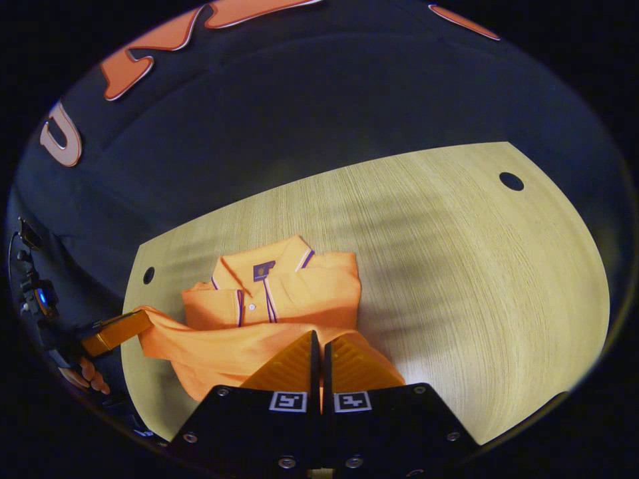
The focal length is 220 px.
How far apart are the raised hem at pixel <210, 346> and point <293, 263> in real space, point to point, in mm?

around 157 millimetres

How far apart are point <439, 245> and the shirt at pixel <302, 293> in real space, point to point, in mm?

around 184 millimetres

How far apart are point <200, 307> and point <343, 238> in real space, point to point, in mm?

around 247 millimetres

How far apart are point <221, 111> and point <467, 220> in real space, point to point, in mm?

around 398 millimetres

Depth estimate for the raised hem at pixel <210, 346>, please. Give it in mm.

around 181 millimetres

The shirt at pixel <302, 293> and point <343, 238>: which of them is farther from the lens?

point <343, 238>

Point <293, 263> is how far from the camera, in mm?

around 277 millimetres

